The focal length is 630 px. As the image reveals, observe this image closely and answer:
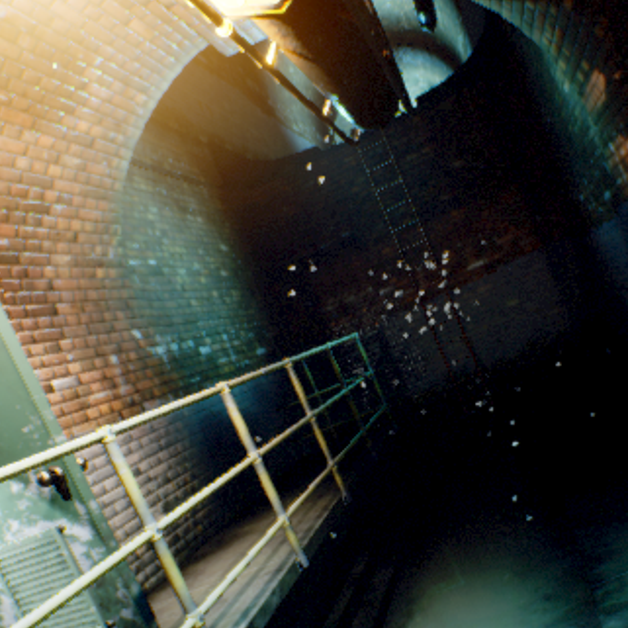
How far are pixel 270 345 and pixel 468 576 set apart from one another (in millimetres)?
4950

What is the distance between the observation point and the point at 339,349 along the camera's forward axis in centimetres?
1019

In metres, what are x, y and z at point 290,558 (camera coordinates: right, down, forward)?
(-0.14, 1.64, 4.12)

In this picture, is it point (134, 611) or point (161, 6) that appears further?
point (161, 6)

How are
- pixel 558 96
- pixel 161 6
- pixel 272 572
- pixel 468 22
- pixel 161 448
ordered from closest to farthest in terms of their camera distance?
1. pixel 272 572
2. pixel 161 6
3. pixel 161 448
4. pixel 558 96
5. pixel 468 22

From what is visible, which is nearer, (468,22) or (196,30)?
(196,30)

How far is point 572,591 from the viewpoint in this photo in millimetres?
3857

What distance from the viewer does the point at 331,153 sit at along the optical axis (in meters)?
10.1

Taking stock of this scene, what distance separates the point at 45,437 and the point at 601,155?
4998 millimetres

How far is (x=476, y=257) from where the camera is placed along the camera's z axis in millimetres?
9518

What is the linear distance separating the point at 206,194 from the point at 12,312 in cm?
486

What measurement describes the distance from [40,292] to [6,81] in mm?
1427

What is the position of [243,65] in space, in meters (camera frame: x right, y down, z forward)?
(-1.25, -4.94, 13.90)

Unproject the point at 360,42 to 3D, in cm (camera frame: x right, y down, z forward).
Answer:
(30, -149, 369)

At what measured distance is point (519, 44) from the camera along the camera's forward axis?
307 inches

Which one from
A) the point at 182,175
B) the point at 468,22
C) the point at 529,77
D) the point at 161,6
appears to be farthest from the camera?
the point at 468,22

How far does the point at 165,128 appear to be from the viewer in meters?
9.03

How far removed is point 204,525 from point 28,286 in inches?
98.2

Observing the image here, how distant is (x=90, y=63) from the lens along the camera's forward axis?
4962 millimetres

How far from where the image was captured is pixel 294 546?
4.12 metres

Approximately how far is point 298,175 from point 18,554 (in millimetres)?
7551

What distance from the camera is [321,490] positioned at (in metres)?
5.80

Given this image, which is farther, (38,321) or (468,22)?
(468,22)
